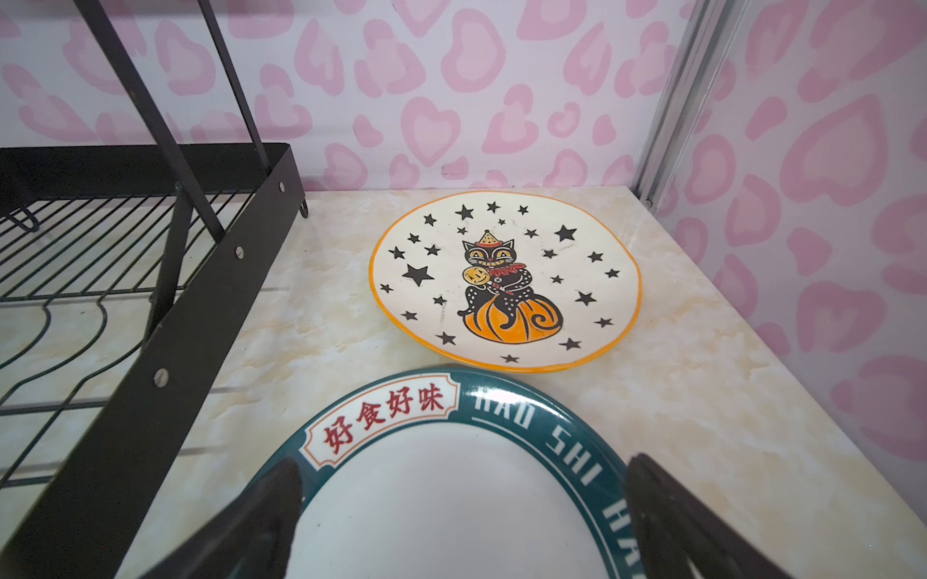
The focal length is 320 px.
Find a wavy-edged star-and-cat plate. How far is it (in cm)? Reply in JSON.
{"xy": [506, 280], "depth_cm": 28.0}
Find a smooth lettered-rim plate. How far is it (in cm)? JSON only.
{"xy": [452, 521], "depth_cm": 15.8}
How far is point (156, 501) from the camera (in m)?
0.163
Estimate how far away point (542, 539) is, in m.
0.152
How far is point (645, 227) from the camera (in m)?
0.355
